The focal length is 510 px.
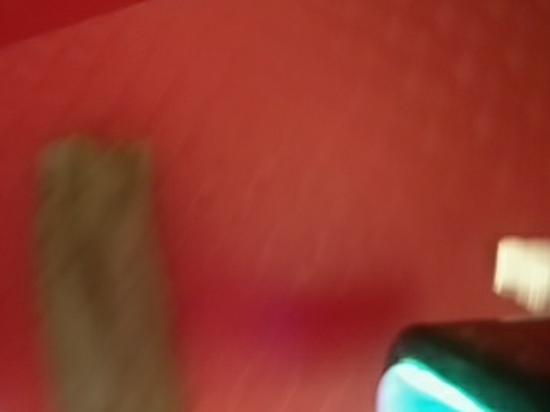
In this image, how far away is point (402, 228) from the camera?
11.2 centimetres

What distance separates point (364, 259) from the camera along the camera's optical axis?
4.35 inches

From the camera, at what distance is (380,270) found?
111 mm

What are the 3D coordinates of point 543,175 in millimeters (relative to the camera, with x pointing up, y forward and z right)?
(7, 118, 58)

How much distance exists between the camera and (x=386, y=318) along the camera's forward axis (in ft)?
0.358

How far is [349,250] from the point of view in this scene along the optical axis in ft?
0.362

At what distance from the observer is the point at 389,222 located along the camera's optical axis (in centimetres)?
11.2

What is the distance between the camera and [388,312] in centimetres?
10.9

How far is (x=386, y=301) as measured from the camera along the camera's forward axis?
110 millimetres

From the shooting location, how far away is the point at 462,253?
0.113 metres

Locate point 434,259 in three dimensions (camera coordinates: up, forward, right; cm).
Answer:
(-1.1, 11.2, 3.3)
